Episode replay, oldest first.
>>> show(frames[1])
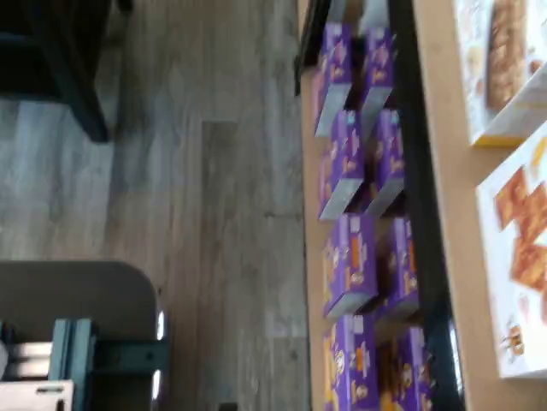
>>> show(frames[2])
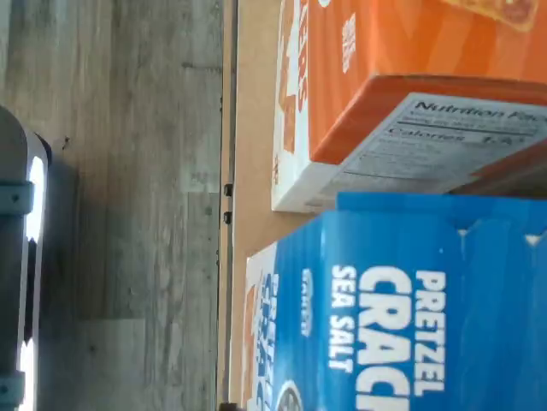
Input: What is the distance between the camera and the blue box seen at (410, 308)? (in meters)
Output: 0.104 metres
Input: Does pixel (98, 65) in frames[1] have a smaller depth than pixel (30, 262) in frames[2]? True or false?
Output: false
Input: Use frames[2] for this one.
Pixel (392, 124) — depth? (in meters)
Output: 0.146 metres
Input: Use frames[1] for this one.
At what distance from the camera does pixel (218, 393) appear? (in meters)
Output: 1.004 metres
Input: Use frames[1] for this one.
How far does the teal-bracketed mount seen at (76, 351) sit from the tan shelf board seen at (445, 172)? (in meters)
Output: 0.490 metres
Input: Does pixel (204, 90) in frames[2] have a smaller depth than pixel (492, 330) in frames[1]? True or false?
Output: false
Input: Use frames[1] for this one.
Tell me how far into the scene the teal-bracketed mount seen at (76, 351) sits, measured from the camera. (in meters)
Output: 0.638 metres
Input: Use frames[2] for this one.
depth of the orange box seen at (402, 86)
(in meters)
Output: 0.121 metres
